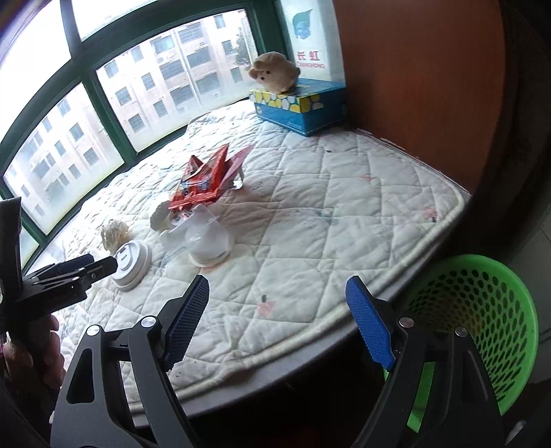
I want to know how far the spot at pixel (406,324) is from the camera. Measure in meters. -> I'd say 0.065 m.
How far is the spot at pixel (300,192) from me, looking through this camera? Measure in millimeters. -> Its depth is about 295 mm.
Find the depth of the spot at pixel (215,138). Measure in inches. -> The camera is 20.2 in from the spot at pixel (215,138).
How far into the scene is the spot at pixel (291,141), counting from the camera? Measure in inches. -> Its depth is about 15.8 in.
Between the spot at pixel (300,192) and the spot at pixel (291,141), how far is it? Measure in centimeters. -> Best guess: 15.9 cm.
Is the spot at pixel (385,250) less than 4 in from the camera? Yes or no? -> No.
